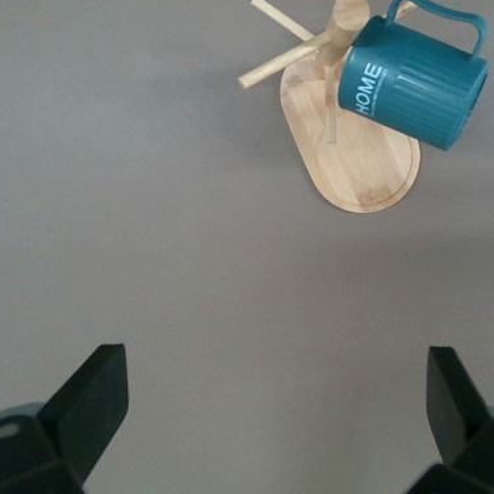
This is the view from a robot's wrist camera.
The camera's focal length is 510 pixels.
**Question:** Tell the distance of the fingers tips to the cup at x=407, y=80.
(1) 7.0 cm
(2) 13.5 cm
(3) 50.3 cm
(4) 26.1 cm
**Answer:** 4

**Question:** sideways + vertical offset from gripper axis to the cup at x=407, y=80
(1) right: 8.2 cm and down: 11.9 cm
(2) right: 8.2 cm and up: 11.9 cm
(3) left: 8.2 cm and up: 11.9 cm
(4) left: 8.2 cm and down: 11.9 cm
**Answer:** 2

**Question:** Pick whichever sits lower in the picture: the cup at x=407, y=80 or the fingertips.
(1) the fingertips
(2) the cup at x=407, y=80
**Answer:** 1

